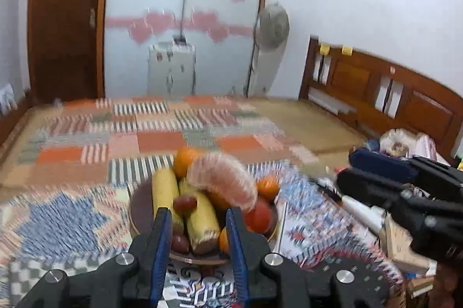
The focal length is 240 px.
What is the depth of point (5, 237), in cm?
23.1
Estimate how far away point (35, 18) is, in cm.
183.0
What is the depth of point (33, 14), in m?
1.792
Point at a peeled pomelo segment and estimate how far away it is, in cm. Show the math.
Location: (216, 172)
Edge pixels: (218, 194), (236, 158)
Span in pixels = √((236 − 218)² + (194 − 158)²) = 40 px
Physical span ≈ 4.7 cm
Depth = focal length × physical span ÷ span in pixels = 240 × 4.7 ÷ 40 = 28.2 cm
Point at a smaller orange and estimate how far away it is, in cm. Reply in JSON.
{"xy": [268, 186], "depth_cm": 31.2}
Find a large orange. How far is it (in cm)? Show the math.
Location: (185, 156)
Edge pixels: (174, 173), (193, 147)
Span in pixels = √((193 − 174)² + (173 − 147)²) = 32 px
Physical span ≈ 4.6 cm
Depth = focal length × physical span ÷ span in pixels = 240 × 4.6 ÷ 32 = 34.5 cm
